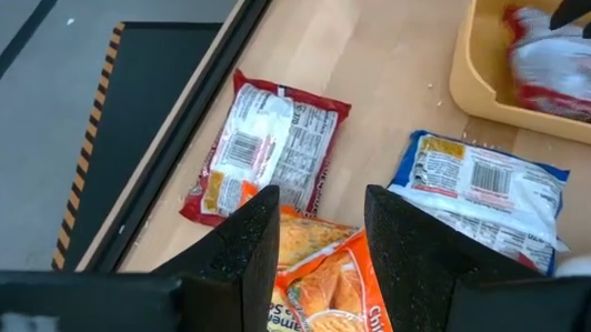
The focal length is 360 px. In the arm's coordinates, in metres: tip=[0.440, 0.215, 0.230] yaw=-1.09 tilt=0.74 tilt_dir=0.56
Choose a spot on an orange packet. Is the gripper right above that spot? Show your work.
Orange packet: pixel (330, 283)
Going straight down, the gripper lands at: (319, 248)
Error right in the image ≈ 0.007 m
Error up in the image ≈ -0.024 m
Image right, in the arm's axes = (cos(yaw), sin(yaw)) = (cos(-1.09), sin(-1.09)) = (0.462, -0.887)
Image up, in the arm's axes = (-sin(yaw), cos(yaw)) = (0.887, 0.462)
Move = error right · image right + error up · image up = 0.007 · (0.462, -0.887) + (-0.024) · (0.887, 0.462) = (-0.018, -0.017) m
Target = tip + move = (0.440, 0.215) + (-0.018, -0.017) = (0.422, 0.198) m
Distance to move = √((-0.018)² + (-0.017)²) = 0.025 m
Lined up (within 0.02 m)? 0.025 ≥ 0.02, so no
